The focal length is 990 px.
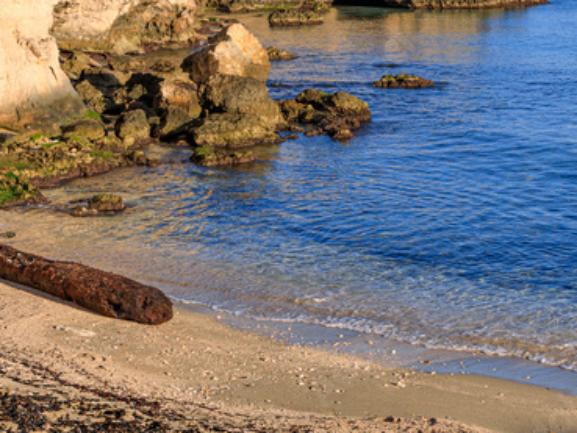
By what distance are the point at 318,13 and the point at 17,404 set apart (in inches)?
2150

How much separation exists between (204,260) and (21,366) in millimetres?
5845

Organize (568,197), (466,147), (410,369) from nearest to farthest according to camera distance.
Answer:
1. (410,369)
2. (568,197)
3. (466,147)

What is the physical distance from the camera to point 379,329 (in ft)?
47.8

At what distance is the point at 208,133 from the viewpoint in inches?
1069

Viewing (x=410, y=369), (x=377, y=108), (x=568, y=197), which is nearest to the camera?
(x=410, y=369)

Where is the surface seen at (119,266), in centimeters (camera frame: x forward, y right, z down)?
(1775, -275, 79)

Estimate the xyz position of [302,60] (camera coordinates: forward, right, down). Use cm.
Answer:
(4412, 63, -691)

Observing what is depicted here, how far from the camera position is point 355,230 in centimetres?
1941

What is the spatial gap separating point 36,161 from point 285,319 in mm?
9979

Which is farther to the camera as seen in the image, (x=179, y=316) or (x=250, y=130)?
(x=250, y=130)

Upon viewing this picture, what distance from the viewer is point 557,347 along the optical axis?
44.4 ft

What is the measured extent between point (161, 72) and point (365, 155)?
11.8 meters

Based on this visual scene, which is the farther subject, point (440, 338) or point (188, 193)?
point (188, 193)

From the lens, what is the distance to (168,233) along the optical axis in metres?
19.6

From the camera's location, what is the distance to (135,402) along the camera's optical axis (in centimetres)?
1152

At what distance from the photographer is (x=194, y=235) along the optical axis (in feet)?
63.8

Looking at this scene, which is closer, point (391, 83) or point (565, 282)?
point (565, 282)

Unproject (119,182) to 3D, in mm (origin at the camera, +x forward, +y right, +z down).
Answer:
(23364, -3673, -822)

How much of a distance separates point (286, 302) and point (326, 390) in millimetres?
3851

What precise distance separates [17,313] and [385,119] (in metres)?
18.0

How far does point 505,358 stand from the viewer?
13.3 meters

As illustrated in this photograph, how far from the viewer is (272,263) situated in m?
17.7
